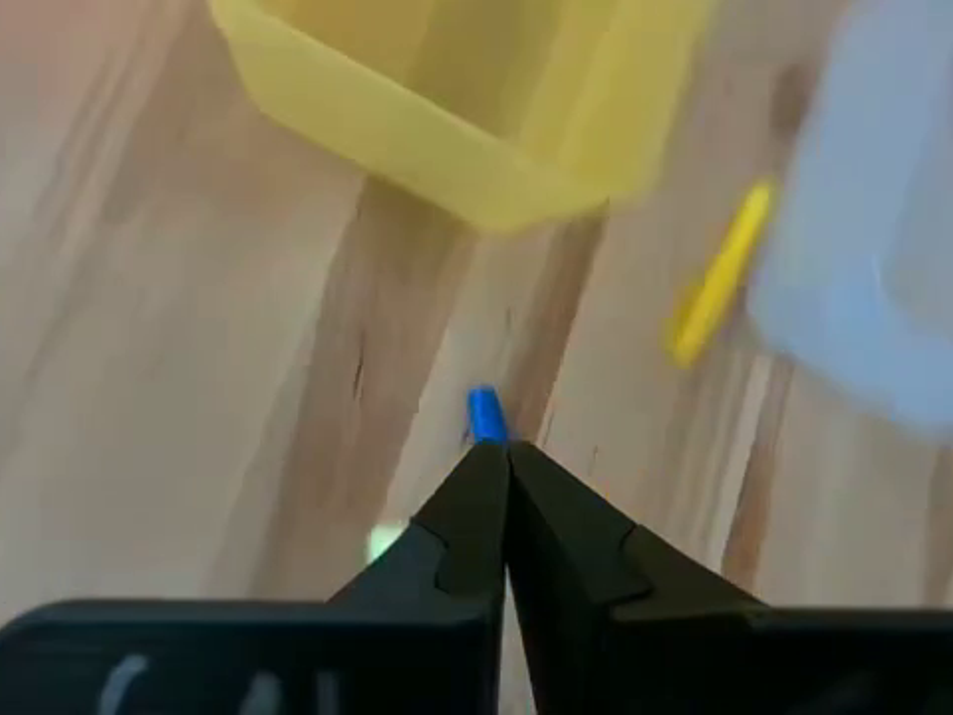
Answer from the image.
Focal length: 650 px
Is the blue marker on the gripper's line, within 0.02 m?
nope
